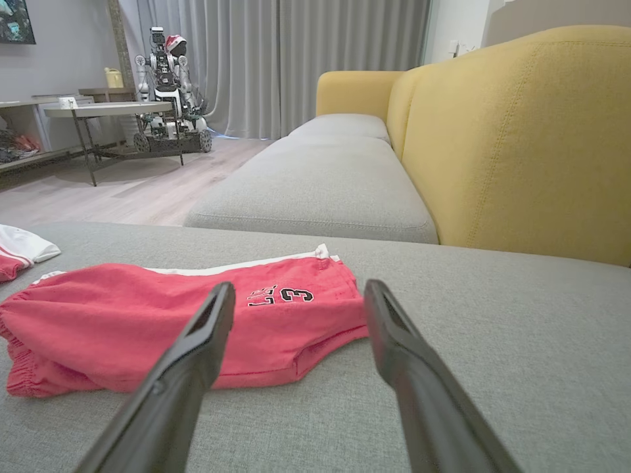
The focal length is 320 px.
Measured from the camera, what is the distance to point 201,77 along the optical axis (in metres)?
3.314

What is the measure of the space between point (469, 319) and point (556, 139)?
0.340 metres

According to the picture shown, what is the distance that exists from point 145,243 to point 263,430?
33.6 centimetres

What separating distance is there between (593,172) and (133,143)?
3073 mm

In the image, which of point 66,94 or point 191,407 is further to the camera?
point 66,94

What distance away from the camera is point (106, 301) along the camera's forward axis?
0.853 feet

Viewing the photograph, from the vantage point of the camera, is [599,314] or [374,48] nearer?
[599,314]

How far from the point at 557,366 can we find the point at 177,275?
33.7 cm

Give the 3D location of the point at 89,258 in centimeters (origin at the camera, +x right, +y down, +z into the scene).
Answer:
(-29.1, 2.9, 40.1)

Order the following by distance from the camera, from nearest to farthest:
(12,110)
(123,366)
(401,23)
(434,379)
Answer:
1. (434,379)
2. (123,366)
3. (12,110)
4. (401,23)

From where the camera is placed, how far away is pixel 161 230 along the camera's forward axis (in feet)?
1.635

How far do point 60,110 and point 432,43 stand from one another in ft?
8.441

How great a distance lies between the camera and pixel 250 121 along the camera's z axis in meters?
3.428

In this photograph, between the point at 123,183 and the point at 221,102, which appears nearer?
the point at 123,183

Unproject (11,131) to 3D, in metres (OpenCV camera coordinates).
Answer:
(-1.954, -0.681, 1.917)

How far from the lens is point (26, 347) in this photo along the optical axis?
0.728 ft

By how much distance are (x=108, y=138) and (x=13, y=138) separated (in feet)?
2.887

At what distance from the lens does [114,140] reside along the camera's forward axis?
2825mm

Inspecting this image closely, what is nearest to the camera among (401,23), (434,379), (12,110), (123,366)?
(434,379)

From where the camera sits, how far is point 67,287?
251 mm

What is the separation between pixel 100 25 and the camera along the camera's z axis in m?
2.557

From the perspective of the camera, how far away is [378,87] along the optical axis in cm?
235.1

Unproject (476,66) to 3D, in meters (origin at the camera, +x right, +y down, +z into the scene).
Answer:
(0.312, -0.331, 0.645)
